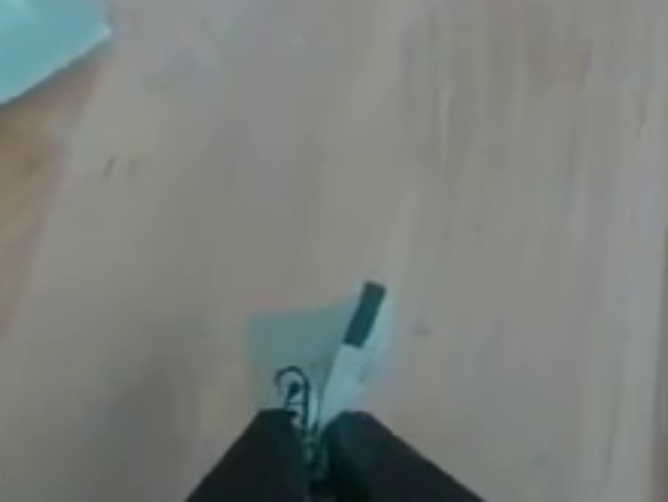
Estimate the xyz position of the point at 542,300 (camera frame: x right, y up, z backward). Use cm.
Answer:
(2.9, -0.7, -14.2)

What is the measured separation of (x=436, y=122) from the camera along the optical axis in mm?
151

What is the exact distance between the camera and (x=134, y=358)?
12.6cm

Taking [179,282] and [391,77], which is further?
[391,77]

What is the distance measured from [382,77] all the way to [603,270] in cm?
4.3

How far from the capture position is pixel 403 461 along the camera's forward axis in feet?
0.313

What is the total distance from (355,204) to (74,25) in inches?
1.88

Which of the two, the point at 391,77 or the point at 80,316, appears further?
the point at 391,77

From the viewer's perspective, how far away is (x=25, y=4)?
140 millimetres

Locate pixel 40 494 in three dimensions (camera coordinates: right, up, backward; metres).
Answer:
(-0.036, -0.029, -0.116)

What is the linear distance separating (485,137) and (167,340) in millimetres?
58

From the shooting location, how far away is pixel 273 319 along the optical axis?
13.2cm

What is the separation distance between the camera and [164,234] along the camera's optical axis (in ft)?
0.440

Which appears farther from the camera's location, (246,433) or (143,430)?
(143,430)

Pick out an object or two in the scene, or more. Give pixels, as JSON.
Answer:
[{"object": "wrapper", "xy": [321, 334]}]

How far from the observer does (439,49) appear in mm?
157

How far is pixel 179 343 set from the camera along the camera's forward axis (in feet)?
0.420

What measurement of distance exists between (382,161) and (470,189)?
0.044 feet
